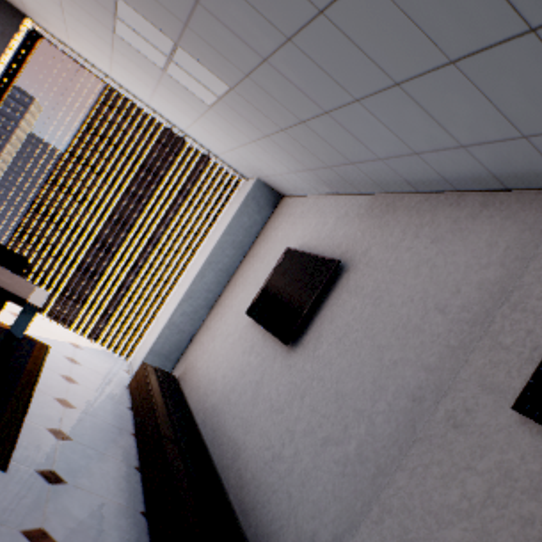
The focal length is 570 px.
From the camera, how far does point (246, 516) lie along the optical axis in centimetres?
365

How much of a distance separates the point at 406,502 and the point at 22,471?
2.66 metres

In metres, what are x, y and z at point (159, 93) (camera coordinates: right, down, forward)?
(-1.16, -1.84, 6.53)

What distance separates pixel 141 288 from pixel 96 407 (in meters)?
59.6

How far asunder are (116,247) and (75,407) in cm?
5941

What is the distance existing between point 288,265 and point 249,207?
6.85 ft

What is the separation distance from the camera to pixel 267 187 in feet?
24.6

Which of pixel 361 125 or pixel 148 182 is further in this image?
pixel 148 182

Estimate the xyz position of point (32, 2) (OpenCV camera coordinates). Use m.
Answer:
(-2.33, -2.60, 6.32)

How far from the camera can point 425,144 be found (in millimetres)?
3416

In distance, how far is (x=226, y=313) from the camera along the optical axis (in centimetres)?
676

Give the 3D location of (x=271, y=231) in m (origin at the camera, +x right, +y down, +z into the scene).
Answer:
(0.03, -0.43, 7.10)

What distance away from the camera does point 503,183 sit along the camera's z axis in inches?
126

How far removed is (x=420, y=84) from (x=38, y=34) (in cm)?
612

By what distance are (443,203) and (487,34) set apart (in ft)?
5.60

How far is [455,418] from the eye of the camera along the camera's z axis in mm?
1954

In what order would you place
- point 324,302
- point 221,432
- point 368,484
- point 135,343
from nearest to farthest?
1. point 368,484
2. point 324,302
3. point 221,432
4. point 135,343

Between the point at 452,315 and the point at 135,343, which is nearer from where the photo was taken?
the point at 452,315

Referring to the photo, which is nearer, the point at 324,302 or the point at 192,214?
the point at 324,302

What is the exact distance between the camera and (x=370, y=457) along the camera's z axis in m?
2.89

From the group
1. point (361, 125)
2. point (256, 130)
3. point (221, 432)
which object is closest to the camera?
point (361, 125)

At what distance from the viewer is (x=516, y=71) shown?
7.52 feet

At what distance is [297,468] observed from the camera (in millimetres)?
3454
